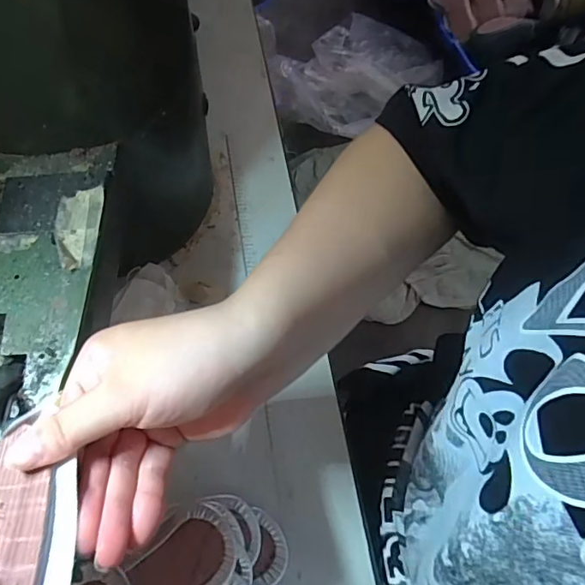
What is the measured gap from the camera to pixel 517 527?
0.815ft

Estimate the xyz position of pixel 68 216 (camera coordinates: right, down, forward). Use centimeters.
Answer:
(-14.3, -4.9, 28.7)

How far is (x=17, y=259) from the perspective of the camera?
27.3 centimetres

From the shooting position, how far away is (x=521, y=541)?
0.25 meters

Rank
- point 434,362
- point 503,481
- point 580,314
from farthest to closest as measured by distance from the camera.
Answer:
1. point 434,362
2. point 503,481
3. point 580,314

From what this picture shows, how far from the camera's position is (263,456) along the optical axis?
0.42m

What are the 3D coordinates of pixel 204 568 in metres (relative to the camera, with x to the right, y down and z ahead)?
(-0.061, 0.177, 0.339)

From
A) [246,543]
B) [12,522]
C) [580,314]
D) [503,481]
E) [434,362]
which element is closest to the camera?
[12,522]

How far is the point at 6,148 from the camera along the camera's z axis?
298 mm

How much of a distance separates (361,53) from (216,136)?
45.43 inches

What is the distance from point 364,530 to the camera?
420 millimetres

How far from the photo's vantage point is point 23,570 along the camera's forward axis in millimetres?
210

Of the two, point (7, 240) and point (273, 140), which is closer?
point (7, 240)

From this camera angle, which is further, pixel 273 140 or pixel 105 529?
pixel 273 140

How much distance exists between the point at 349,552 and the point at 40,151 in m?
0.38

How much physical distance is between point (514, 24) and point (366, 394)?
126.1 cm

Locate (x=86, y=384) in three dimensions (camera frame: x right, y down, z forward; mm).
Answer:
(-105, 46, 239)

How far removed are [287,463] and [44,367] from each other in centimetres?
23.6

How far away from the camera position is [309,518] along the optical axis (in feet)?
1.38

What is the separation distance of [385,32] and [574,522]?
5.154 feet

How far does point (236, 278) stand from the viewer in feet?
1.59

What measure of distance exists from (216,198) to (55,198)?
9.64 inches

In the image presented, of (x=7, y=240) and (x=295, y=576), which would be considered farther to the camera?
(x=295, y=576)
